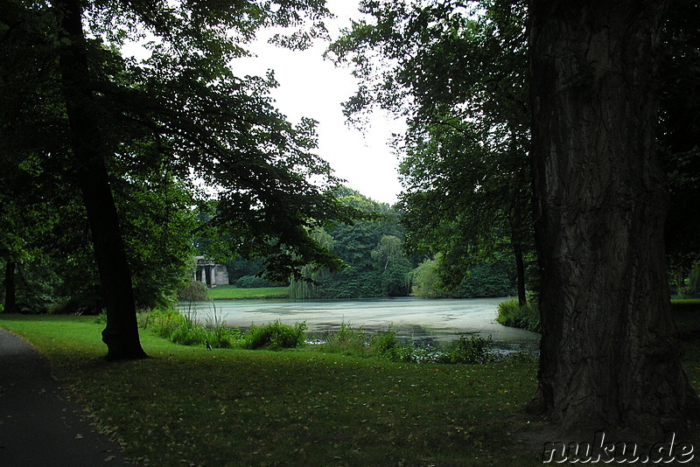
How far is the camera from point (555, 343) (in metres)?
4.77

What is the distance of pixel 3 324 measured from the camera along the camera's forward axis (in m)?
21.7

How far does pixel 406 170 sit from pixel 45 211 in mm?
10595

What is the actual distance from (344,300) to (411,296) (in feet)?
24.3

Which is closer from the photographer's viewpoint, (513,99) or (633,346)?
(633,346)

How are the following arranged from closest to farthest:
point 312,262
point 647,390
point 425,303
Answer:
point 647,390 < point 312,262 < point 425,303

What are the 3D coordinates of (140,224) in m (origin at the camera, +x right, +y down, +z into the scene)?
(-5.57, -0.24, 14.09)

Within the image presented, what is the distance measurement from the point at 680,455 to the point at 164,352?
1120cm

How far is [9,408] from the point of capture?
22.2 feet

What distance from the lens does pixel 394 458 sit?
14.3 feet

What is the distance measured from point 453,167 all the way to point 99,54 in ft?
27.7

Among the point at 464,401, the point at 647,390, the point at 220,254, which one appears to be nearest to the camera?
the point at 647,390

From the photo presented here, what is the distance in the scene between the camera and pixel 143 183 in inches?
543

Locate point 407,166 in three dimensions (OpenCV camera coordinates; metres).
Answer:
(1.90, -2.22, 17.56)

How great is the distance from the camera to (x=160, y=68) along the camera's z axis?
35.9 feet

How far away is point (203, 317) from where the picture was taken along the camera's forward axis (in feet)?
91.1

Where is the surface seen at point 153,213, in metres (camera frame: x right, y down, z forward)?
(-5.05, -0.51, 13.62)

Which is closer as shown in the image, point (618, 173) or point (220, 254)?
point (618, 173)

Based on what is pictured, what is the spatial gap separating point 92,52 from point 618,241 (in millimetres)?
9854

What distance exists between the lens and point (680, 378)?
174 inches

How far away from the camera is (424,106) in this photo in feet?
38.0

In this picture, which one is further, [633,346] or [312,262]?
[312,262]

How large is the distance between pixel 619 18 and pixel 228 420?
18.0ft
